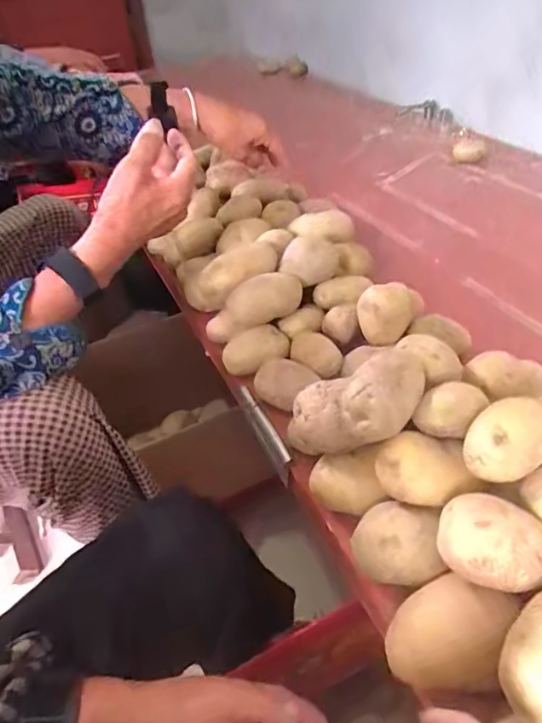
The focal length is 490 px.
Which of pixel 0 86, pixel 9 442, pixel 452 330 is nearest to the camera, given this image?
pixel 9 442

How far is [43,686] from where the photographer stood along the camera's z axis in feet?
0.980

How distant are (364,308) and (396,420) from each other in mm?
206

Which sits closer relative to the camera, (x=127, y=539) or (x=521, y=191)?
(x=127, y=539)

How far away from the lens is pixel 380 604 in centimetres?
35.1

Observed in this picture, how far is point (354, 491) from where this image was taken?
0.364 metres

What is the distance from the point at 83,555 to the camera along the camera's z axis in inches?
15.48

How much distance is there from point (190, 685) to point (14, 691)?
104 millimetres

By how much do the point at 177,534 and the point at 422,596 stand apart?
0.692 ft

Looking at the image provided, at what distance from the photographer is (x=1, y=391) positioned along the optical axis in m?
0.417

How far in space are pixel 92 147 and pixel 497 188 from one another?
2.217 ft

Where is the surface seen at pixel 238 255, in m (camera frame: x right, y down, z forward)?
(-0.036, -0.118, 0.539)

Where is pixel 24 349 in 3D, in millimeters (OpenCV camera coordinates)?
(-210, -10, 414)

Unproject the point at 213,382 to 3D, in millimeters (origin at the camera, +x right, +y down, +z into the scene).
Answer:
(-113, 41, 954)

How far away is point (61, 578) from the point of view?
0.387 metres

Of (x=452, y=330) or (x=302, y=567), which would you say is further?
(x=302, y=567)

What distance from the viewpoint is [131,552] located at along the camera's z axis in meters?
0.407

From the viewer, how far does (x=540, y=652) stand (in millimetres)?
241

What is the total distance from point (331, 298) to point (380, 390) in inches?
9.81

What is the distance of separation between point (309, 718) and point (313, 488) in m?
0.164

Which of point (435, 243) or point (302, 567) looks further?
point (302, 567)

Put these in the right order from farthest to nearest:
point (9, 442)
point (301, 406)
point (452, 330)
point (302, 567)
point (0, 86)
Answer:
point (302, 567) → point (0, 86) → point (452, 330) → point (9, 442) → point (301, 406)

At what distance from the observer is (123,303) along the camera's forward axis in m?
1.075
